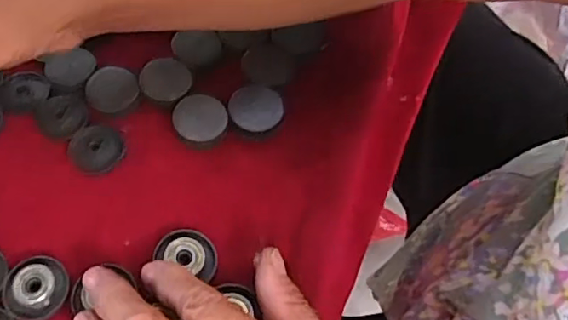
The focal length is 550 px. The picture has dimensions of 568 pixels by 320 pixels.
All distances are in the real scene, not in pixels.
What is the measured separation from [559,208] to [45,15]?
27.0cm

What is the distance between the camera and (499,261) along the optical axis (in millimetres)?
352

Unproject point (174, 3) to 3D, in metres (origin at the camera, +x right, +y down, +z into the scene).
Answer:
(-0.060, -0.085, 0.285)

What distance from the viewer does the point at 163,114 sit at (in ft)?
1.080

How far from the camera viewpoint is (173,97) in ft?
1.089

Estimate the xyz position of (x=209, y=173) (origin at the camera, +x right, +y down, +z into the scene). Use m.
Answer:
(-0.045, 0.007, 0.318)

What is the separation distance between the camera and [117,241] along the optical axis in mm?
298

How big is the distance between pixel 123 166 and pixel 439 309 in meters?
0.212

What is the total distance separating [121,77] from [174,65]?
0.116ft

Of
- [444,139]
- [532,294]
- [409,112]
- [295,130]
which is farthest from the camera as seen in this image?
[444,139]

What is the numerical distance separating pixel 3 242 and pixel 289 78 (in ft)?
0.643

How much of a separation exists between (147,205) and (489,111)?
34.4 cm

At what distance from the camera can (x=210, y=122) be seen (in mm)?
327

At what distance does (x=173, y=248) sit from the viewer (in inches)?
11.44

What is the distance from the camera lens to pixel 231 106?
334mm

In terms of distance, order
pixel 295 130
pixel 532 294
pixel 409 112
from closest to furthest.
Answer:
pixel 532 294, pixel 295 130, pixel 409 112

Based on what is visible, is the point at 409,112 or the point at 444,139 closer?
the point at 409,112

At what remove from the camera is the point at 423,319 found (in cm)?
36.3

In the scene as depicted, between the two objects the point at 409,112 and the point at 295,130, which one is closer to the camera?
the point at 295,130

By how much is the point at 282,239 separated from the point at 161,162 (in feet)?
0.274

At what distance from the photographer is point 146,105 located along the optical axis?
33.1 centimetres

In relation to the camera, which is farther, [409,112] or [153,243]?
[409,112]

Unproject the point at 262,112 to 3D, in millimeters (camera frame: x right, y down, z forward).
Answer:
(-15, -29, 333)
